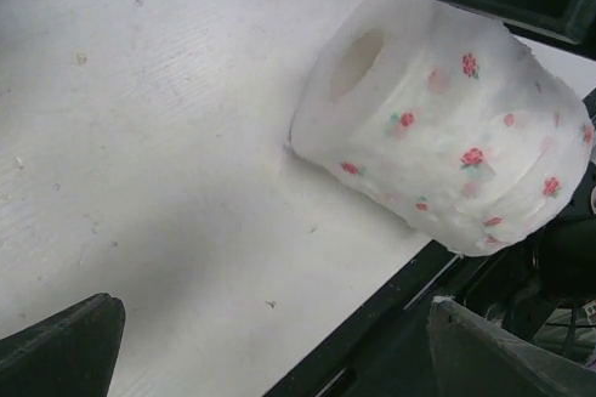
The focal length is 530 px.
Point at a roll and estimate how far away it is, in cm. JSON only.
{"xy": [438, 120], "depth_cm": 22.8}
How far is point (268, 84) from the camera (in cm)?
29.8
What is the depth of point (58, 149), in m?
0.241
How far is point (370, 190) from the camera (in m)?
0.271
